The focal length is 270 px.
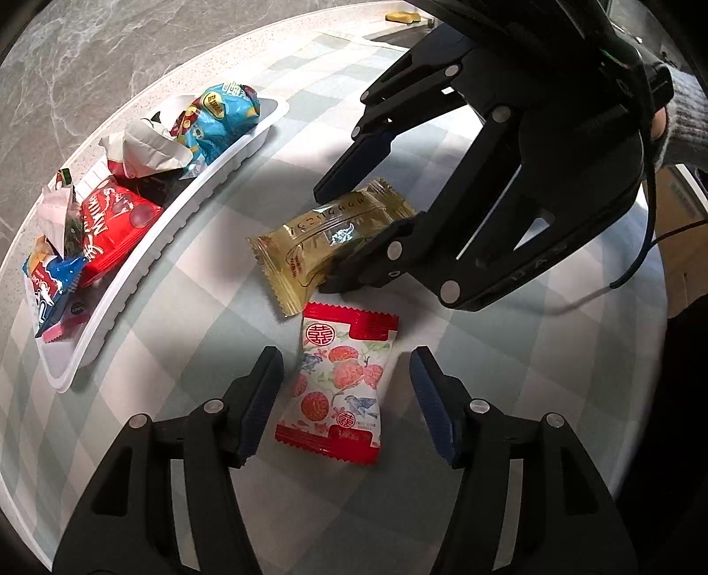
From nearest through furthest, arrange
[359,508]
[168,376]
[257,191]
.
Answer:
[359,508] → [168,376] → [257,191]

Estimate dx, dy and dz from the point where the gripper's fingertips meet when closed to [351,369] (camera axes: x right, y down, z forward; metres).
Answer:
(0.003, 0.006, 0.001)

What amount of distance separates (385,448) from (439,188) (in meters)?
0.17

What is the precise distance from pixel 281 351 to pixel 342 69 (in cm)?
36.1

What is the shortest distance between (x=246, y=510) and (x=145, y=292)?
0.17m

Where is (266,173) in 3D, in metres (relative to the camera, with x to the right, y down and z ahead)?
(-0.067, -0.097, 0.210)

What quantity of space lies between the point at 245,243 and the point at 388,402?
0.454 feet

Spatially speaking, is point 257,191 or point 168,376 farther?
point 257,191

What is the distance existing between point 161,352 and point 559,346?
26.2cm

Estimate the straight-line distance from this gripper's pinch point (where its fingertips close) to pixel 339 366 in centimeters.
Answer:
0.5

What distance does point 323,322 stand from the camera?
0.470ft

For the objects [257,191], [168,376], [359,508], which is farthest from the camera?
[257,191]

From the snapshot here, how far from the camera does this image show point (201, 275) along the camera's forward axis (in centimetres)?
17.5

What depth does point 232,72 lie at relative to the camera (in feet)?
0.96

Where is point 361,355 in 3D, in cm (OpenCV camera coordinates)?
(0.8, 3.4, 13.5)

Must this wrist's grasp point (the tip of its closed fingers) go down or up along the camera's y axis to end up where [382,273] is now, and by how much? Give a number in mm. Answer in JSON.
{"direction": "up", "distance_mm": 41}

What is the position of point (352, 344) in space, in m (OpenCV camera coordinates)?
(0.004, 0.029, 0.138)

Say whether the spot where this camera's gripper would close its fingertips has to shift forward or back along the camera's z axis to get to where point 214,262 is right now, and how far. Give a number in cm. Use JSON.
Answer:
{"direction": "forward", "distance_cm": 4.8}

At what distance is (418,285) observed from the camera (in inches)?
6.00

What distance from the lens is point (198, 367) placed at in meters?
0.15

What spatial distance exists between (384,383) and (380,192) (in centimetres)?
11.2

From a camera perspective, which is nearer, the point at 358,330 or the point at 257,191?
the point at 358,330

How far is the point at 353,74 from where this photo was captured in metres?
0.28

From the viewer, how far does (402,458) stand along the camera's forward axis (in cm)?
11.7

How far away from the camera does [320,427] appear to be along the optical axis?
0.384 feet

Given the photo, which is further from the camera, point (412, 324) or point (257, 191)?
point (257, 191)

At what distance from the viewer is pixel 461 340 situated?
0.14 metres
